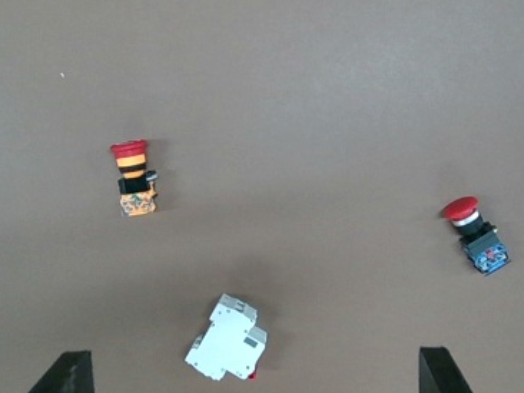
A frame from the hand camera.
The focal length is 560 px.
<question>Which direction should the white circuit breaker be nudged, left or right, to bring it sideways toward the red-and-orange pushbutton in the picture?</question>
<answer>left</answer>
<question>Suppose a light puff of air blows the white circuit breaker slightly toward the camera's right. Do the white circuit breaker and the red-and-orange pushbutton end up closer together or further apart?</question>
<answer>further apart</answer>
